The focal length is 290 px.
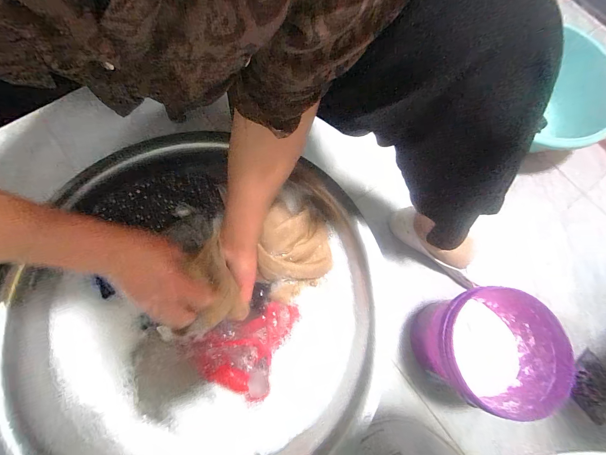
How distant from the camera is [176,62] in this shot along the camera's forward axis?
0.691ft

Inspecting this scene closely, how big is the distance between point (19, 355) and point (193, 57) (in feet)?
1.589

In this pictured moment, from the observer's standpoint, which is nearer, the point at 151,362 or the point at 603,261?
the point at 151,362

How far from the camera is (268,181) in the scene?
373 millimetres

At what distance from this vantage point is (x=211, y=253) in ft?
1.525

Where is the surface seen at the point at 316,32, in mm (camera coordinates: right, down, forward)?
(9, -131, 197)

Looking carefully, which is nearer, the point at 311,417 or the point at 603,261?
the point at 311,417

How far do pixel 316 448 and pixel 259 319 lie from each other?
0.200 meters

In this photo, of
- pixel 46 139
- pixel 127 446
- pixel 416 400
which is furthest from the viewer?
pixel 46 139

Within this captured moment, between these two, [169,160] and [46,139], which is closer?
[169,160]

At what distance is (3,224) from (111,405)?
1.113ft

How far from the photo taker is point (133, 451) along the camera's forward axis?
425mm

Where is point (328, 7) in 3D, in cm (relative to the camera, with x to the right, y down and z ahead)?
(1.6, -14.0, 18.7)

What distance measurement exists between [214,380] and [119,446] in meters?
0.155

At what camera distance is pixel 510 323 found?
0.508 metres

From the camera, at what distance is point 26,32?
0.165m

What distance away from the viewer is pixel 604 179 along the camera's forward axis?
2.332 feet

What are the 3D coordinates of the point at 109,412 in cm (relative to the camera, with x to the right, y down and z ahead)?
(-29.2, 27.9, 44.1)

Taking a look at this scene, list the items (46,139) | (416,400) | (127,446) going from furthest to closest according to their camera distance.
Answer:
(46,139) > (416,400) > (127,446)

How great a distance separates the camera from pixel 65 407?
1.381 ft

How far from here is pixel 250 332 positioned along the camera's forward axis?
1.618 feet

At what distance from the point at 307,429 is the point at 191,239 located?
1.107 ft

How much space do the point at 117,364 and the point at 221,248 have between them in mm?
245
